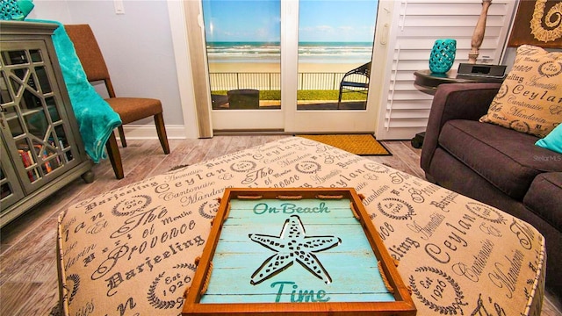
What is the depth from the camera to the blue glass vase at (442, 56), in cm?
188.9
